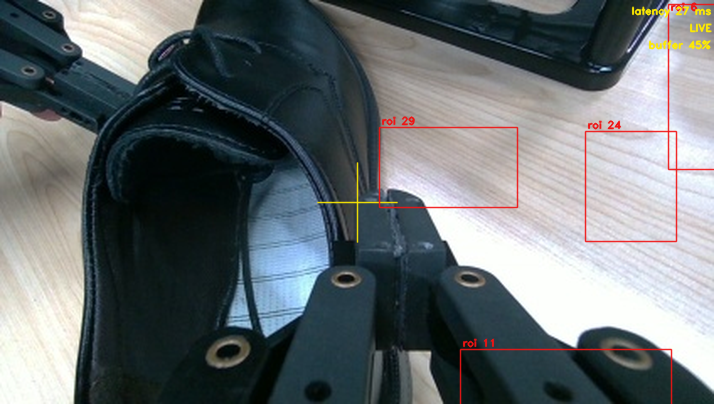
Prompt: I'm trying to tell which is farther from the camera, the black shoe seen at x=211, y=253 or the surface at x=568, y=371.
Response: the black shoe seen at x=211, y=253

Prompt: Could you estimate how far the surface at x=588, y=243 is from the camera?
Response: 0.156 m

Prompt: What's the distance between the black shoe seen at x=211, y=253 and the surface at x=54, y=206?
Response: 0.146 m

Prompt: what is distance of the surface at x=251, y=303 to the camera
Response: 0.184 m

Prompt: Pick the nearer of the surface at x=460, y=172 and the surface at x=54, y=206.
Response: the surface at x=460, y=172

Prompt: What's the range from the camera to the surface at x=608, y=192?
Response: 0.163 m

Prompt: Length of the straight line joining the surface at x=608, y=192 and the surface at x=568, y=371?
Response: 0.143 m

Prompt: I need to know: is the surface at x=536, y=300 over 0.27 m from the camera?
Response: no

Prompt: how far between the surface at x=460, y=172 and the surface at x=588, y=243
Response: 0.064 m

